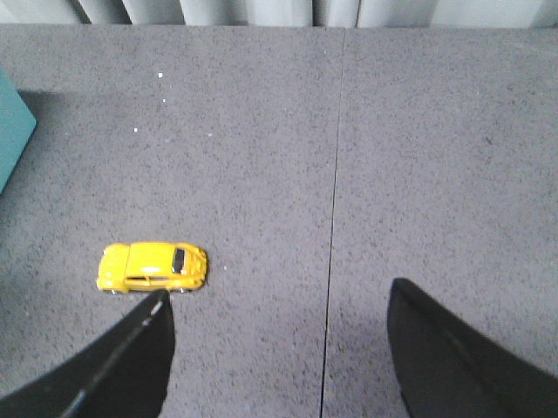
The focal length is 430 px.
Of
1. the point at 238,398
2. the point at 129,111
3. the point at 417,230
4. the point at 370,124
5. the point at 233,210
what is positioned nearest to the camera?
the point at 238,398

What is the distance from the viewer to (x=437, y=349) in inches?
3.29

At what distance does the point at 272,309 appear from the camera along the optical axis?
16.09 inches

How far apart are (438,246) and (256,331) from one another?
197 millimetres

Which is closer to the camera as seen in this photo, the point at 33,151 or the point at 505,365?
the point at 505,365

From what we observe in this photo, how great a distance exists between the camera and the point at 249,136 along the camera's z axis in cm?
51.7

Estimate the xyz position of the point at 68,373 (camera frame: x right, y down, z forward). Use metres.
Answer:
(-0.036, 0.030, 0.075)

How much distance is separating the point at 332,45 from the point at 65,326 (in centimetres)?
46.5

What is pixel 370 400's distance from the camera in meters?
0.36

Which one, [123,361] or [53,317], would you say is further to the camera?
[53,317]

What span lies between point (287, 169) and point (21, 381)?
330mm

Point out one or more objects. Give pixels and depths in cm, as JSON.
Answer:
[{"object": "blue box", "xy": [13, 139], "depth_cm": 50.4}, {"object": "yellow beetle", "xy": [153, 267], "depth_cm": 40.2}]

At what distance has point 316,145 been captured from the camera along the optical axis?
502 millimetres

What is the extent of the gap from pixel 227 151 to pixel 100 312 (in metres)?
0.22

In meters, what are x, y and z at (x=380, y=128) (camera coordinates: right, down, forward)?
(0.123, -0.083, 0.508)

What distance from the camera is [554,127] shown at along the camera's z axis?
0.49 meters

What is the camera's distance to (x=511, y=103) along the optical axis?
512mm

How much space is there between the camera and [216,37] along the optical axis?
2.003 feet
